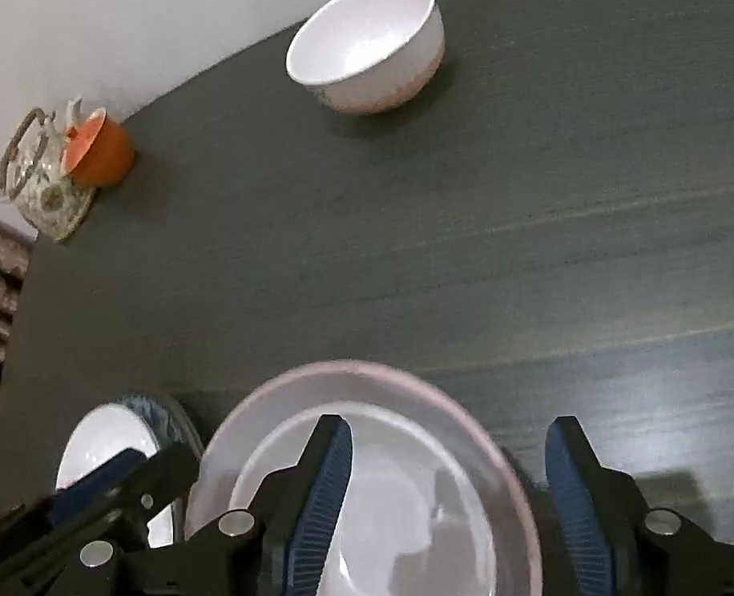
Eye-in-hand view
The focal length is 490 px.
| the shallow white plate at column 401, row 567 depth | 21.0 centimetres. |
| depth at pixel column 356, row 78 | 29.3 centimetres. |
| pixel column 485, row 155 minus pixel column 271, row 436 depth | 8.6 centimetres. |
| measured distance the shallow white plate at column 401, row 567 to pixel column 371, row 297 | 15.0 centimetres. |
| pixel column 485, row 155 / pixel column 673, row 76 distance | 13.3 centimetres. |
| nearest to cam (pixel column 426, row 565|pixel column 371, row 297) | Pixel column 426, row 565. |
